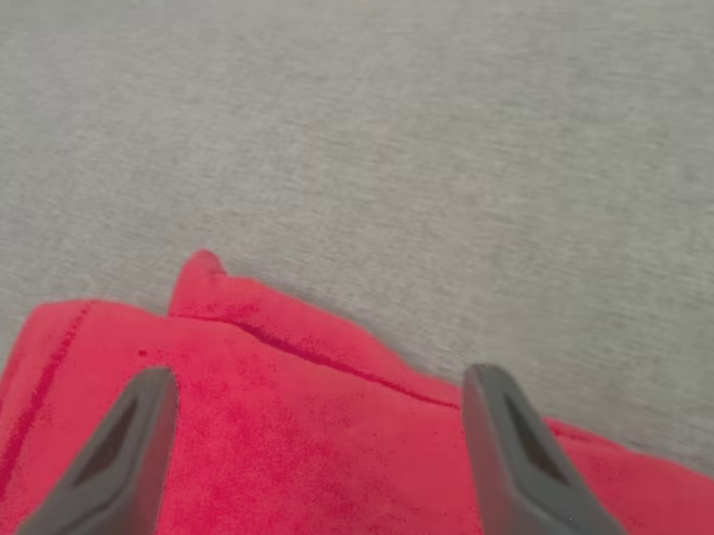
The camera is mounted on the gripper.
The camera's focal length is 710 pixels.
Q: Say the depth of pixel (478,331). [centimeters] Answer in a sentence.
A: The distance between the lens and pixel (478,331) is 21.1 centimeters.
Q: what is distance of pixel (490,318) to the camera
[centimeters] Answer in a sentence.
A: The estimated depth of pixel (490,318) from the camera is 21.2 centimeters.
Q: Pixel (229,100) closer than pixel (478,235)? Yes or no?
A: no
Q: Which is the closer of the two, pixel (291,335) or pixel (550,138)? Answer in a sentence.
A: In the depth comparison of pixel (291,335) and pixel (550,138), the closer one is pixel (291,335).
